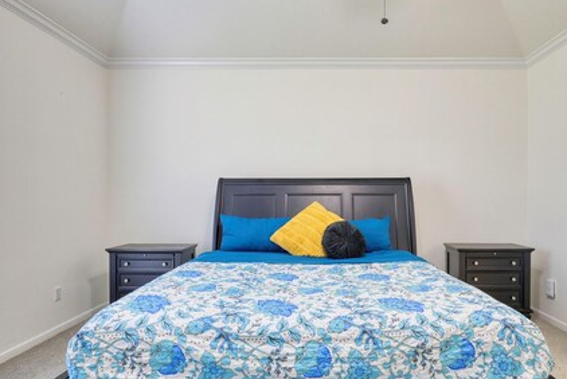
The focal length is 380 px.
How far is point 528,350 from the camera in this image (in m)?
1.47

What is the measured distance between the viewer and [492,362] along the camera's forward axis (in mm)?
1475

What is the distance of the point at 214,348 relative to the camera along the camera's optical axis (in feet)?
5.11

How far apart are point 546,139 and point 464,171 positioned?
2.74ft

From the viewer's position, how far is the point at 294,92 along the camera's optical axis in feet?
14.0

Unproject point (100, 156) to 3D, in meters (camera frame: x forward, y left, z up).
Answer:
(4.28, 1.95, 0.34)

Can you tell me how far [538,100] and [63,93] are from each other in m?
4.73

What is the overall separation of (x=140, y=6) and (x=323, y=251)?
3.00 metres

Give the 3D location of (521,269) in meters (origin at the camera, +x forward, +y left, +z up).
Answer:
(3.46, -2.30, -0.77)

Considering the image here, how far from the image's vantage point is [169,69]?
4365 mm

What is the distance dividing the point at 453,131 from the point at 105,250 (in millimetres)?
3913

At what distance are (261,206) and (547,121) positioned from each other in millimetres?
3053

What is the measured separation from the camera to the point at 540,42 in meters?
3.68

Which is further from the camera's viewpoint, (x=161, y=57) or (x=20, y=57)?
(x=161, y=57)

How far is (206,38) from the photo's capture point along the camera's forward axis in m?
4.11

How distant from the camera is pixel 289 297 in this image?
1899 millimetres

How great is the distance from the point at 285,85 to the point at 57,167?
2371 millimetres

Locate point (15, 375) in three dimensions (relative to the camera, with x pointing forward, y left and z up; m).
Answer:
(2.78, 1.87, -1.32)

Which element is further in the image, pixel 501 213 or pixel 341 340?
pixel 501 213

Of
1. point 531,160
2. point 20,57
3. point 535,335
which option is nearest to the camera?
point 535,335

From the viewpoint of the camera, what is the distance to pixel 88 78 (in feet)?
13.5

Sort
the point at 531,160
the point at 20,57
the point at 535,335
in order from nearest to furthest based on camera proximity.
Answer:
the point at 535,335 < the point at 20,57 < the point at 531,160

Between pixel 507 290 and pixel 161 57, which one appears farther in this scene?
pixel 161 57
